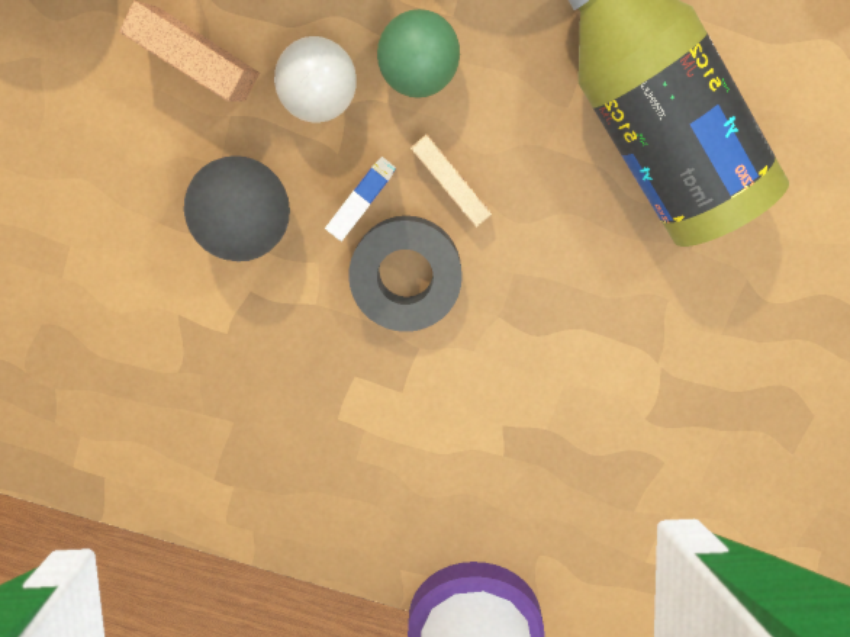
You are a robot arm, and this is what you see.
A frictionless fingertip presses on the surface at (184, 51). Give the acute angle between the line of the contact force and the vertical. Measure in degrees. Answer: 0°.
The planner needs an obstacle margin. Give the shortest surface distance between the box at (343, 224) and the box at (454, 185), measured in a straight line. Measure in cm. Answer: 1.4 cm.
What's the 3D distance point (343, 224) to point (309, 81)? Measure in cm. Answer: 7.4 cm.
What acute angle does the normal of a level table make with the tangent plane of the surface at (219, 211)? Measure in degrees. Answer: 82°.
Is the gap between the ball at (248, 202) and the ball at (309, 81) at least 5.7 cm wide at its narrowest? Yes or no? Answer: No.
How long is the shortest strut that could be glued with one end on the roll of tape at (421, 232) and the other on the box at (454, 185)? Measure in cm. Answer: 1.6 cm.
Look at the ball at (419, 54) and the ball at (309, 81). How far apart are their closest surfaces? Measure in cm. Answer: 1.3 cm.
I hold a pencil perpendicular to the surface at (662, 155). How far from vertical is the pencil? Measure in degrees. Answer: 38°.
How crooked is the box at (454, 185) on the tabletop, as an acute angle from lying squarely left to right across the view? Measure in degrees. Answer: 50°.
